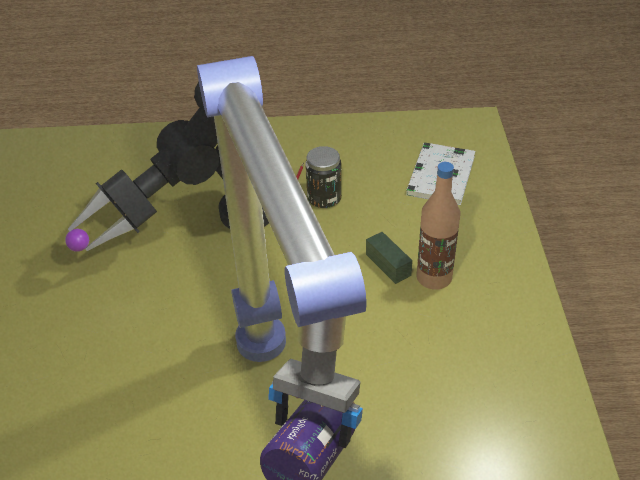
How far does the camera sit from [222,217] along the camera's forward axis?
183.4 cm

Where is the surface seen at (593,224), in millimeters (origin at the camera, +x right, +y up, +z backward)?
(995, 56, -2937)

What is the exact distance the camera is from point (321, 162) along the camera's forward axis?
1803mm

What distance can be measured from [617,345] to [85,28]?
293.8 centimetres

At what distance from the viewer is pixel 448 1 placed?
413.0 centimetres

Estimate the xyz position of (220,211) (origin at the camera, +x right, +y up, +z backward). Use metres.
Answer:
(-0.226, 0.065, -1.837)

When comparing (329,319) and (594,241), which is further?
(594,241)

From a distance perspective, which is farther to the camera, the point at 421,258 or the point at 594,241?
the point at 594,241

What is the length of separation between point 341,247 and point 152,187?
0.431 m

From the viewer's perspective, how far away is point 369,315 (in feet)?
5.407

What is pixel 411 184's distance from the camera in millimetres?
1909

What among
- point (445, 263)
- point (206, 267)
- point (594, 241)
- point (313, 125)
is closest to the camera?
point (445, 263)

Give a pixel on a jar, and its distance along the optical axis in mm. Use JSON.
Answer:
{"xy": [323, 177], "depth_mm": 1810}

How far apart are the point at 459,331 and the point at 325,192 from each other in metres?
0.456

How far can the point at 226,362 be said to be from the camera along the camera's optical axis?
5.164 feet

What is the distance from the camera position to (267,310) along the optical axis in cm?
149.1

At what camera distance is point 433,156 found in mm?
1981

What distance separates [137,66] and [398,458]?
2.828 meters
